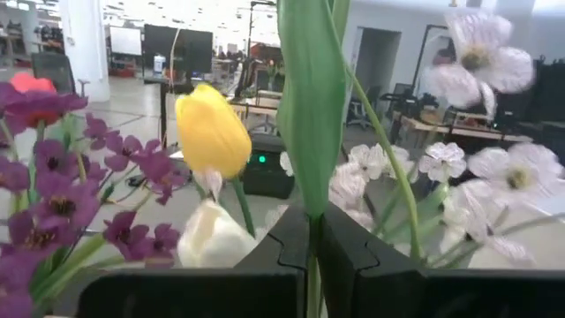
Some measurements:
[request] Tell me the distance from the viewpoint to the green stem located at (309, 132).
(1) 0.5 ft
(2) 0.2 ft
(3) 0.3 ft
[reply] 3
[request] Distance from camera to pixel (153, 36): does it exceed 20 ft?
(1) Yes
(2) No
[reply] 2
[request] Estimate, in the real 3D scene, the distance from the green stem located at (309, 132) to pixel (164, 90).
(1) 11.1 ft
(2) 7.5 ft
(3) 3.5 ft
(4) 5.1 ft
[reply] 1
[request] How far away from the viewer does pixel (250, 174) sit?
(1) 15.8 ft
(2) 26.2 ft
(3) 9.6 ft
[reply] 3
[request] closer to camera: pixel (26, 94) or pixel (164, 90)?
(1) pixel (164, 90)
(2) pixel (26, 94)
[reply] 2
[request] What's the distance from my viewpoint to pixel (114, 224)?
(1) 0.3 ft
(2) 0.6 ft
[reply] 2
